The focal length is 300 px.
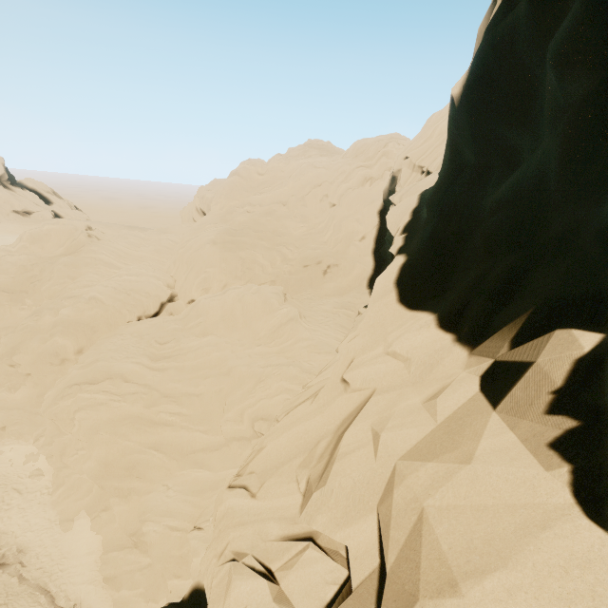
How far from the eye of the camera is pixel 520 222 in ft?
15.5

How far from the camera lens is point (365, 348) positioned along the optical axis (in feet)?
24.3

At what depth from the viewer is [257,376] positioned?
19.5m

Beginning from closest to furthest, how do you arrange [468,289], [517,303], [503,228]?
[517,303], [503,228], [468,289]

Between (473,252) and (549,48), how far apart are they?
3527 millimetres

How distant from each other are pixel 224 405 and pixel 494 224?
746 inches

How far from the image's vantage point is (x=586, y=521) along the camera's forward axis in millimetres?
2615

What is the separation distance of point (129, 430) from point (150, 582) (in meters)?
8.26

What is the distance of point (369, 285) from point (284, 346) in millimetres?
12255

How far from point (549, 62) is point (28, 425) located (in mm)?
36956

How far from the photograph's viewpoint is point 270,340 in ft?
72.1

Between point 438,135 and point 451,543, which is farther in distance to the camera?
point 438,135

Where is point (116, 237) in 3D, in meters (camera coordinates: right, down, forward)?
(-23.61, -8.43, 38.25)

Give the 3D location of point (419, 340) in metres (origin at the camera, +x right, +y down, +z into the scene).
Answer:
(2.42, 0.77, 6.37)

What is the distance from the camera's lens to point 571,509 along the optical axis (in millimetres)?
2727

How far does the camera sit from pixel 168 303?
2892 centimetres

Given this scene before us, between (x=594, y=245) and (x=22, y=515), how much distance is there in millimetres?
32669

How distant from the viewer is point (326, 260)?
97.3ft

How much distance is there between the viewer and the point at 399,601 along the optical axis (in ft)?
10.3

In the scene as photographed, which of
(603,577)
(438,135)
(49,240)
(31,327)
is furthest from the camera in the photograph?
(49,240)

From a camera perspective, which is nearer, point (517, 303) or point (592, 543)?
point (592, 543)

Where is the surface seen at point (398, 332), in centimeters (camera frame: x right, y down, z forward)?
(216, 66, 694)
